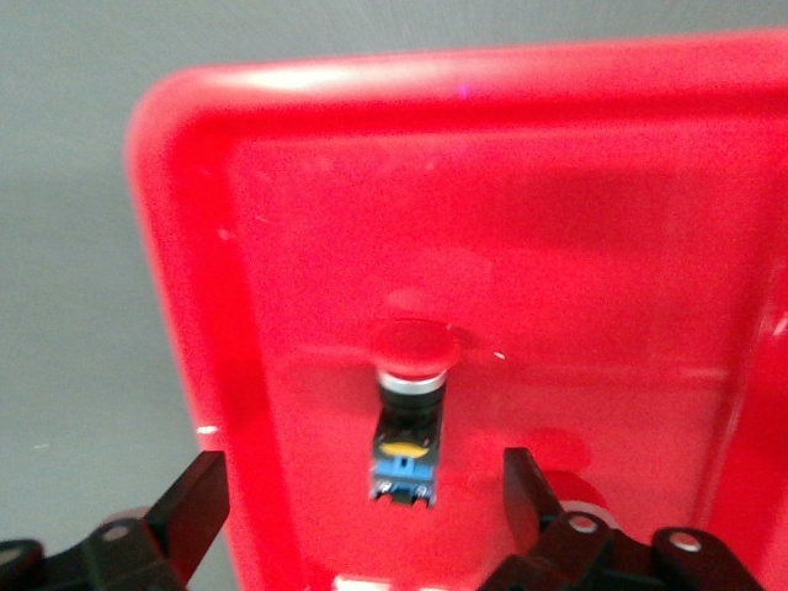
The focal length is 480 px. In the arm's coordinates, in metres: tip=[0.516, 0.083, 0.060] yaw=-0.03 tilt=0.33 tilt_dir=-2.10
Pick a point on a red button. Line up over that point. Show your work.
Red button: at (409, 406)
Where the gripper would land: (386, 418)
Error right in the picture ~ 0.010 m
Error up in the picture ~ 0.007 m
Picture right, in the arm's axes = (cos(yaw), sin(yaw)) = (cos(-0.03), sin(-0.03)) = (1.000, -0.030)
Picture up, in the arm's axes = (-sin(yaw), cos(yaw)) = (0.030, 1.000)
Move = error right * picture right + error up * picture up = 0.010 * (1.000, -0.030) + 0.007 * (0.030, 1.000) = (0.010, 0.007) m
Goal = tip + move = (0.516, 0.083) + (0.010, 0.007) = (0.526, 0.090) m
Length of the move = sqrt(0.010**2 + 0.007**2) = 0.012 m
Lined up before the move (within 0.02 m)? 0.012 < 0.02, so yes
